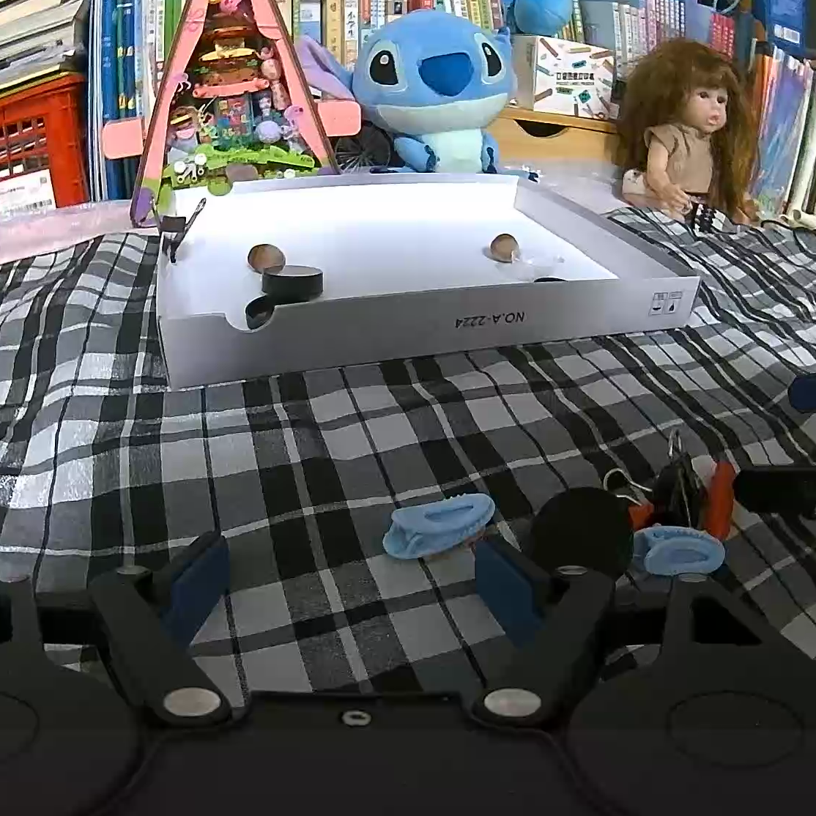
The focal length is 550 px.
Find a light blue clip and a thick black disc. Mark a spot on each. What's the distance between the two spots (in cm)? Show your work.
Light blue clip: pixel (436, 526), depth ≈ 16.2 cm
Thick black disc: pixel (291, 284), depth ≈ 28.2 cm
Gap across the image ≈ 11.7 cm
Depth gap = 28.2 - 16.2 = 12.0 cm
Total distance = √(gap across the image² + depth gap²) = √(11.7² + 12.0²) = 16.8 cm
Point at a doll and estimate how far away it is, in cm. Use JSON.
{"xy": [688, 133], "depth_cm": 48.9}
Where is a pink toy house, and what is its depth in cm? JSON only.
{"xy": [231, 74], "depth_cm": 37.9}
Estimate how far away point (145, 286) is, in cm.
30.0
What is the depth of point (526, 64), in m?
0.525
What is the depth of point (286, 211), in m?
0.399
